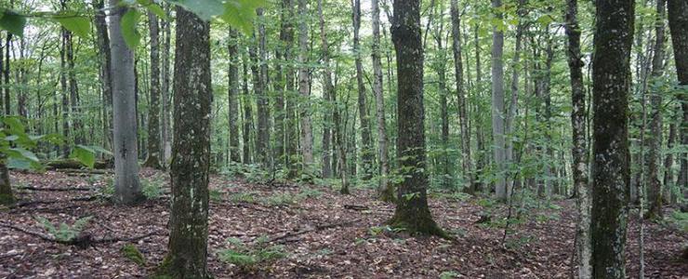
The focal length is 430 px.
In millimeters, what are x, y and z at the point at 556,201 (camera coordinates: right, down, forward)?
(9980, 2904, 20234)

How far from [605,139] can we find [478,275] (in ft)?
9.82

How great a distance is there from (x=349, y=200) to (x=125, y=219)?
6.27 metres

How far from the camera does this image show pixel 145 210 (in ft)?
26.5

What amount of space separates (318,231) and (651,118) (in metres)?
5.53

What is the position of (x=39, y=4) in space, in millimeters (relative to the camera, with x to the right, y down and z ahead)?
(-11388, -5059, 16109)

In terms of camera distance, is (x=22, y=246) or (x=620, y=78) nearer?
(x=620, y=78)

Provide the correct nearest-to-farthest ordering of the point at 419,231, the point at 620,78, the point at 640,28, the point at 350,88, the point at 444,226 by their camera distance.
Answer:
the point at 620,78 → the point at 419,231 → the point at 444,226 → the point at 640,28 → the point at 350,88

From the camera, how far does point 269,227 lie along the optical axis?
27.1 feet

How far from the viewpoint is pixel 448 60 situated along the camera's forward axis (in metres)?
21.0

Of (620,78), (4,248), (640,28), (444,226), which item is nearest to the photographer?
(620,78)

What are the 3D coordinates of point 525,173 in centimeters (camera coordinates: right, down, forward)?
(305, 57, 723)

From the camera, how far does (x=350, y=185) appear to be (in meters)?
18.4

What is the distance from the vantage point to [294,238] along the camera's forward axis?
7500mm

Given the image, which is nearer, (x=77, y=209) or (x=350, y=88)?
(x=77, y=209)

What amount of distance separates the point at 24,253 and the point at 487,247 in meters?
7.04

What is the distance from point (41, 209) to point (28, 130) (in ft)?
23.8

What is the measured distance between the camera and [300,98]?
13.4 m

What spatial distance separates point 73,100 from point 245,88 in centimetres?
969

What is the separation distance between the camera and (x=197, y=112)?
4602mm

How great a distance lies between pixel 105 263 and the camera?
535 cm

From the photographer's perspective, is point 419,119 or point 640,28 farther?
point 640,28

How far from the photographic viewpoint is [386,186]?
12711 millimetres
